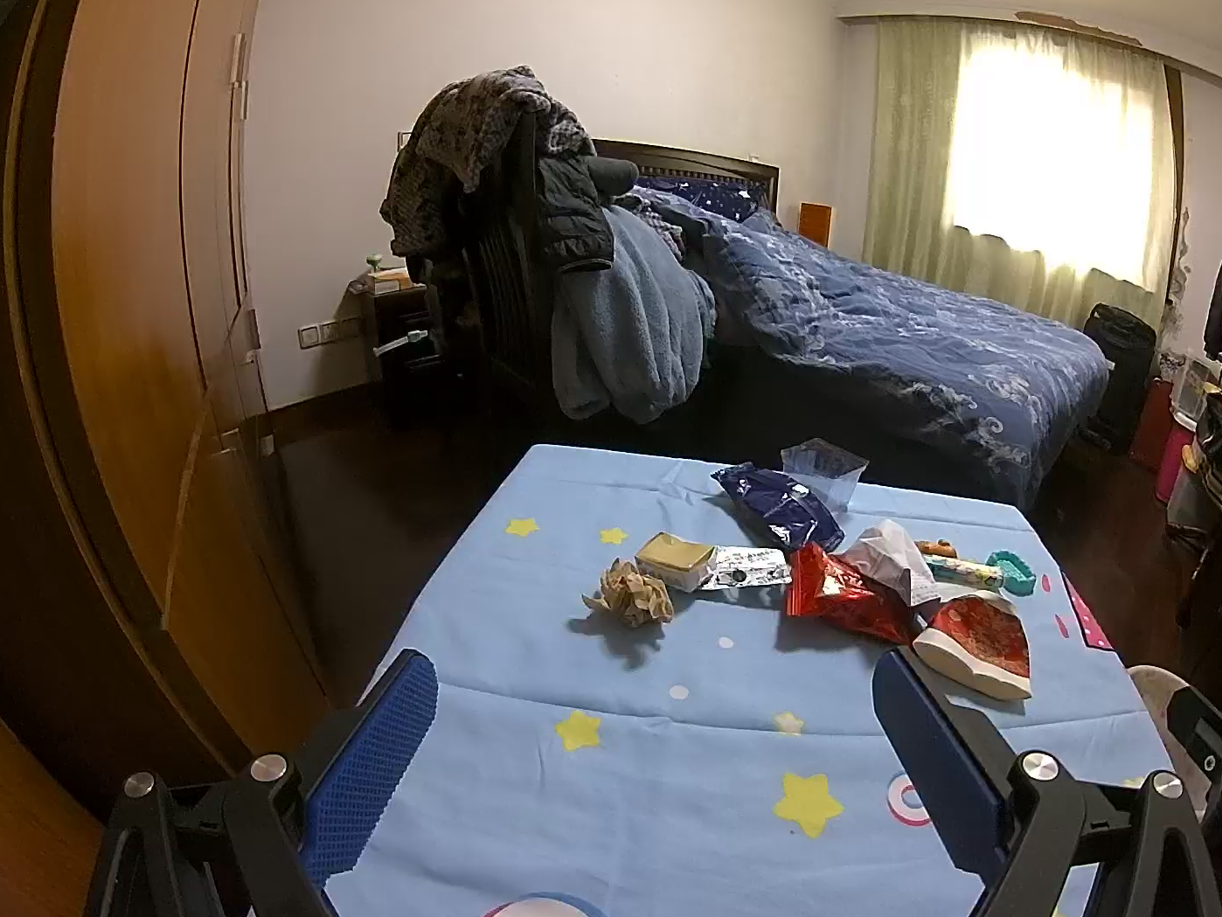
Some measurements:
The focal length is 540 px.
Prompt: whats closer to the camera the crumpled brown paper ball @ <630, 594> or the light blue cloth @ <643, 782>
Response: The light blue cloth sits closer.

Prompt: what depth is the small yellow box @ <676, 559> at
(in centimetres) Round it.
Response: It's roughly 38 cm from the lens.

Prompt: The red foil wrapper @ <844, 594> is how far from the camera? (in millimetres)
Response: 347 mm.

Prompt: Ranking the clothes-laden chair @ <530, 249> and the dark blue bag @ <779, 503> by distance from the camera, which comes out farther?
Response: The clothes-laden chair.

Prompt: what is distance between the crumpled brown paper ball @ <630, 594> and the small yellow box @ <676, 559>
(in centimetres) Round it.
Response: Looks like 5 cm.

